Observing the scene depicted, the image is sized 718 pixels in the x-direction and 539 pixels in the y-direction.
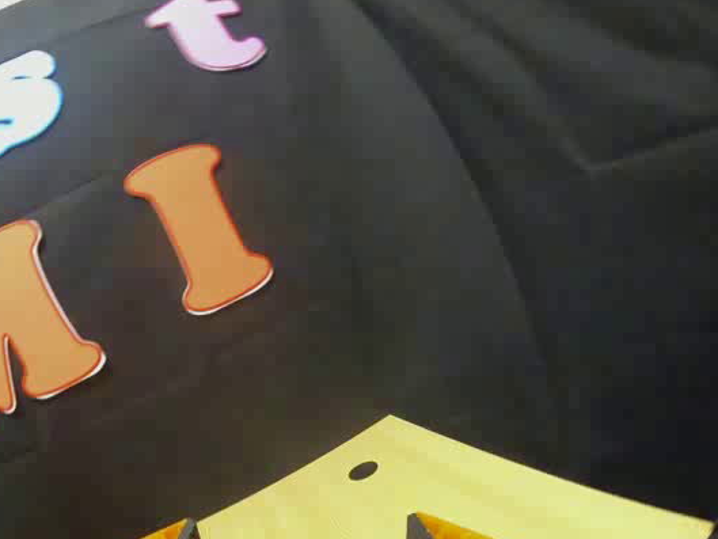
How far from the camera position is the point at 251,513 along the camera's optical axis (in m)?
0.62

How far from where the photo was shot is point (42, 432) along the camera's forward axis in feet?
1.66

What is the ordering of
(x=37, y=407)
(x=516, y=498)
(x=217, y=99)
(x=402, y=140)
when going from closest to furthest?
(x=516, y=498) < (x=37, y=407) < (x=217, y=99) < (x=402, y=140)

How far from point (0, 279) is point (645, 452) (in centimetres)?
118.5

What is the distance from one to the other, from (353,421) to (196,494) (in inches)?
12.98

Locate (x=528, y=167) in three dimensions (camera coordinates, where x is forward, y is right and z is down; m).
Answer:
(0.714, 0.299, -0.208)

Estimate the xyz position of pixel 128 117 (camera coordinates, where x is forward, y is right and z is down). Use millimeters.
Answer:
(619, -364, -304)

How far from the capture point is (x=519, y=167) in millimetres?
729

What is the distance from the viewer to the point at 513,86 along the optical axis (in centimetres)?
67.2

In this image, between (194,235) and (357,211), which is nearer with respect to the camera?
(194,235)

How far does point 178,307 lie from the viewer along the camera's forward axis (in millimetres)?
637

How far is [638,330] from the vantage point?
0.64 metres

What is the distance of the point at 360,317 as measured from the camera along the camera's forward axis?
2.606 ft

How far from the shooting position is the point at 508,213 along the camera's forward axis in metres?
0.78

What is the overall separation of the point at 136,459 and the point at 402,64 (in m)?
0.96

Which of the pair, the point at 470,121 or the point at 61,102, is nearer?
the point at 61,102

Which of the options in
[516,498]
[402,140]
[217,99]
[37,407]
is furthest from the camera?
[402,140]

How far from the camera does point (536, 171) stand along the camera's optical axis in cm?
70.5

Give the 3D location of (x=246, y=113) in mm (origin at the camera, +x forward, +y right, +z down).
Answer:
(720, -186, -321)

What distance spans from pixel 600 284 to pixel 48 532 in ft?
3.55

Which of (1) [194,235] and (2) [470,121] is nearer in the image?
(1) [194,235]

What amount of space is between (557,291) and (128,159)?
0.77 metres

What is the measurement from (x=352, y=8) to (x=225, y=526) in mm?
1176
